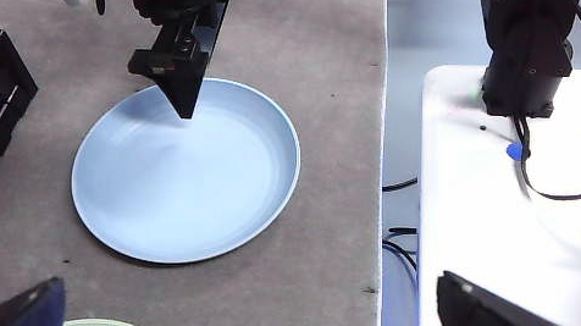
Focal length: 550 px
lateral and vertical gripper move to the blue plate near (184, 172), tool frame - Left 6 cm, down 10 cm.
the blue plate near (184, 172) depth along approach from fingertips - 36 cm.
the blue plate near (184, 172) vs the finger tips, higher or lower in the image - Higher.
